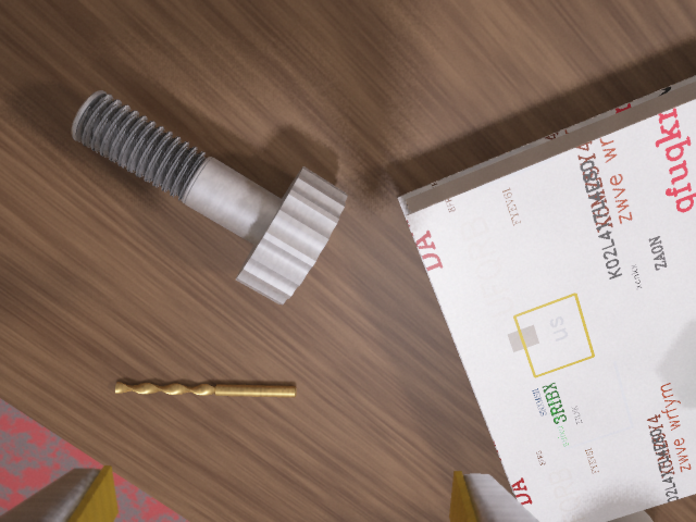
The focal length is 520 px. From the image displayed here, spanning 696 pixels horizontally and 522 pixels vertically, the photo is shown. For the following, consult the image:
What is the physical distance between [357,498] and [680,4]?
0.20m

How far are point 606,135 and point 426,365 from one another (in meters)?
0.10

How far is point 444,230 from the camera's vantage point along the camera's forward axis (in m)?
0.15

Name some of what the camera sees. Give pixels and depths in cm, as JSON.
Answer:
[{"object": "bolt", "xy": [221, 194], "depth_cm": 14.0}]

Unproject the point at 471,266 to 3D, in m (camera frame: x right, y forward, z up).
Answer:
(0.036, 0.151, -0.002)

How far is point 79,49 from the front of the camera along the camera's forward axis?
15.2cm

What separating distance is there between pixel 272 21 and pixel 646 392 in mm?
163

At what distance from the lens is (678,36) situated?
0.15 meters

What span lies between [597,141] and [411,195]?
0.181ft

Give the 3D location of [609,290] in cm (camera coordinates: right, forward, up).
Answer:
(7.8, 15.4, -0.9)

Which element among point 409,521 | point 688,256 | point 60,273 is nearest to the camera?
point 688,256

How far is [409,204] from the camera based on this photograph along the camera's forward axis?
16.0cm

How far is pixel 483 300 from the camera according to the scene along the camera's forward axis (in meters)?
0.15

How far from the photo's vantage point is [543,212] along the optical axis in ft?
0.48

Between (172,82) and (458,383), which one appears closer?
(172,82)

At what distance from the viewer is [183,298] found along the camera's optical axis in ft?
0.59

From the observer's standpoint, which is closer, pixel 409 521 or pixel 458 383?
pixel 458 383

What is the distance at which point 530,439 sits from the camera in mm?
173
